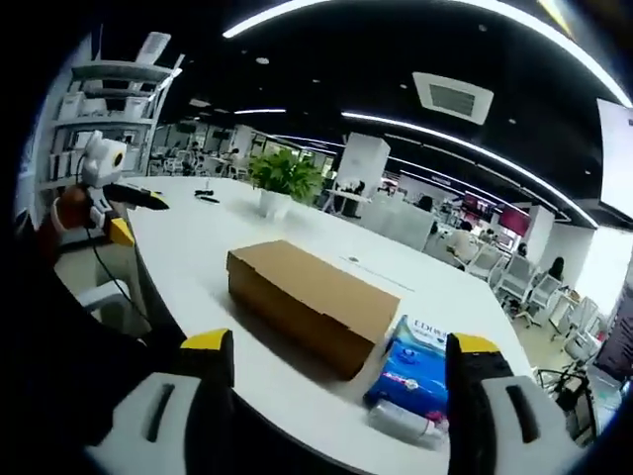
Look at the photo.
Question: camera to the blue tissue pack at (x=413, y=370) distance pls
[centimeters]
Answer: 24.0

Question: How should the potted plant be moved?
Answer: Hold it by its pot and keep it upright so the leaves aren't crushed.

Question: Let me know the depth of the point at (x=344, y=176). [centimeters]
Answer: 559.1

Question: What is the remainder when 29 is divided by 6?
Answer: The remainder is 5, since 6 times 4 is 24.

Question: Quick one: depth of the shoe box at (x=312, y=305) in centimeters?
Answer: 28.2

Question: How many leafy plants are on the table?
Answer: Just one.

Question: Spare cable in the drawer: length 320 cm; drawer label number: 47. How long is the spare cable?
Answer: 320 cm.

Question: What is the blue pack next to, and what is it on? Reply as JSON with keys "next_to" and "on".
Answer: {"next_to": "brown cardboard box", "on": "white table"}

